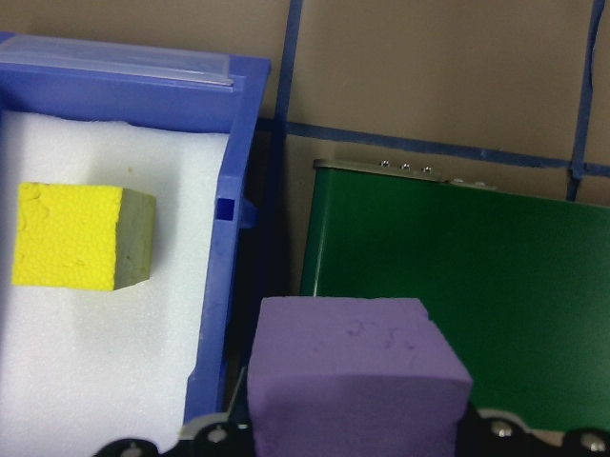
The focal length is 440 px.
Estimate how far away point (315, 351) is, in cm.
13.1
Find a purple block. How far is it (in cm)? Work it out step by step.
Position in the image: (358, 376)
Edges: (247, 376), (470, 376)
Size in pixels = 470 − 247 = 223 px
Actual size ≈ 6.2 cm
Depth = focal length × actual size / size in pixels = 440 × 6.2 / 223 = 12.2 cm
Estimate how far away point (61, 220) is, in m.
0.249
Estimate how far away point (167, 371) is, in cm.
31.1
